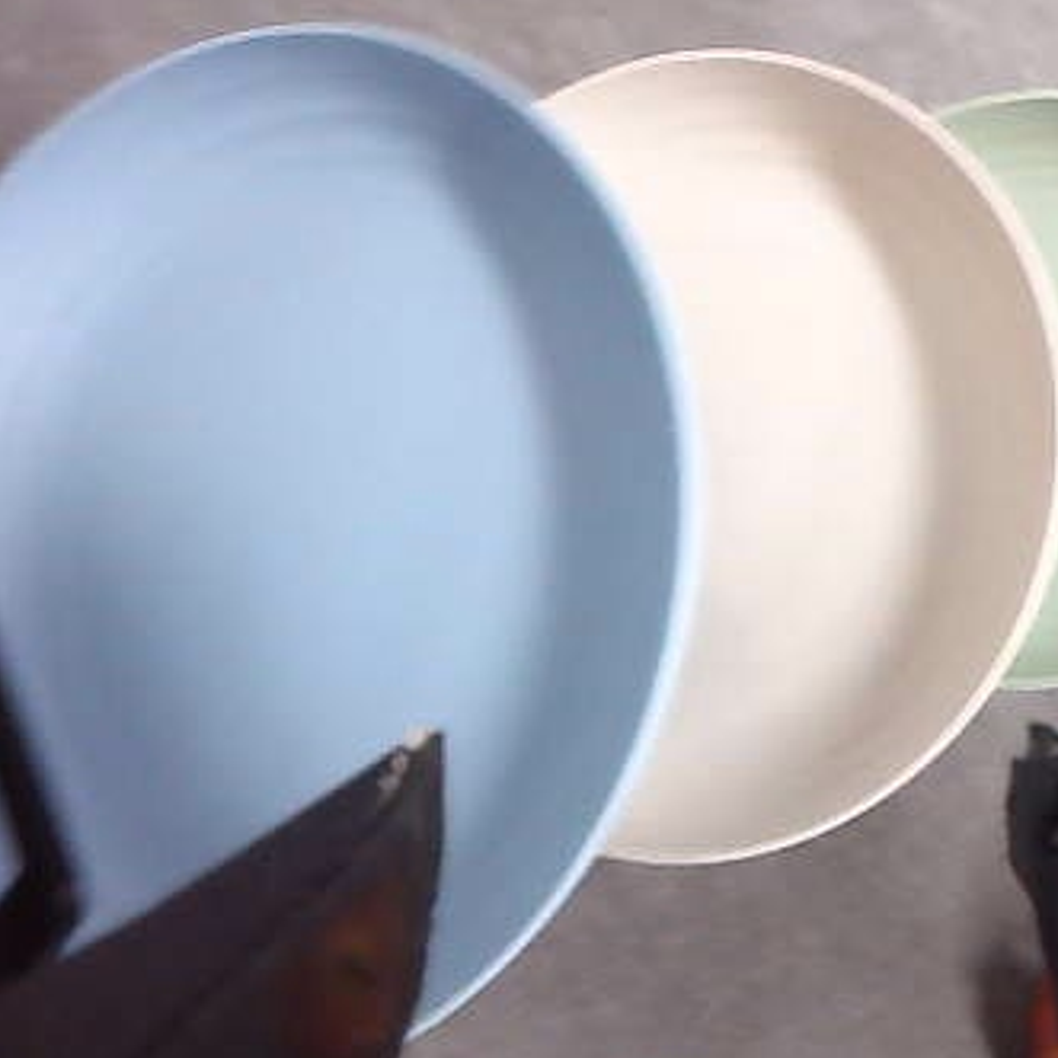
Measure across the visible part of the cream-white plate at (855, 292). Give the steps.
Real span: about 18.5 cm
Opposite edges: (792, 60), (857, 814)
Span in pixels = sqrt((857 - 792)^2 + (814 - 60)^2) = 757 px
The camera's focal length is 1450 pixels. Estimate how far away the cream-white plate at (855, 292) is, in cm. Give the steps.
Depth = focal length * real span / span in pixels = 1450 * 18.5 / 757 = 35.4 cm
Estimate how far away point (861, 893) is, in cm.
44.2
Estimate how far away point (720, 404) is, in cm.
38.2
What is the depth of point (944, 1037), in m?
0.425
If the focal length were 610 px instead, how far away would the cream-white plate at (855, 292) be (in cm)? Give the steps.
Depth = focal length * real span / span in pixels = 610 * 18.5 / 757 = 14.9 cm
